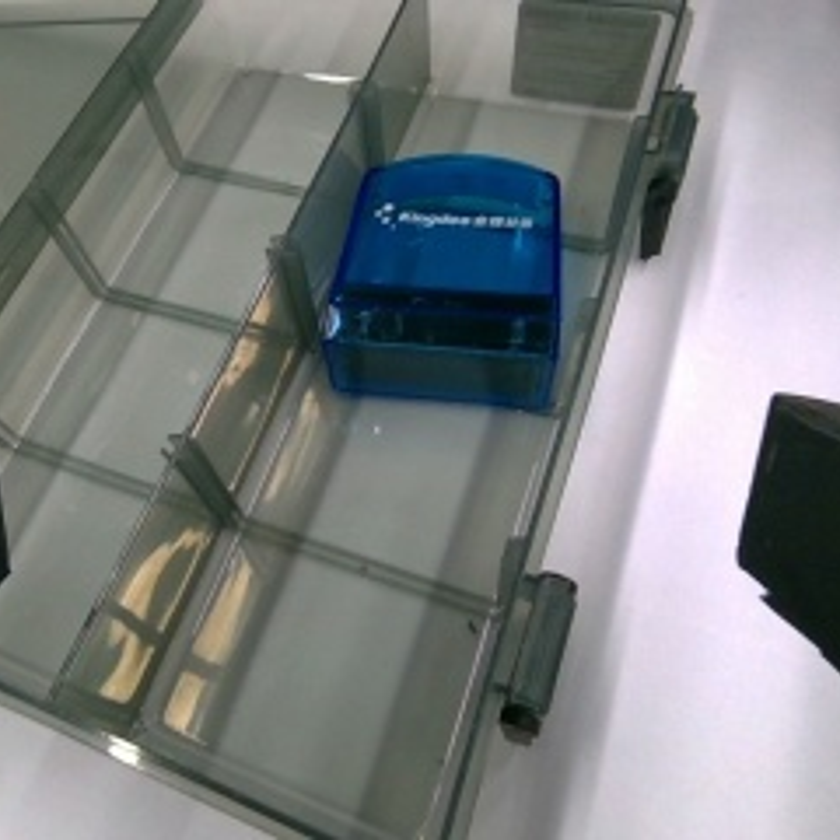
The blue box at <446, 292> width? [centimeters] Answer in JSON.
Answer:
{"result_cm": 4.8}
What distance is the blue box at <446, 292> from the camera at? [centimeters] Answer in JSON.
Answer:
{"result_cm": 16.6}
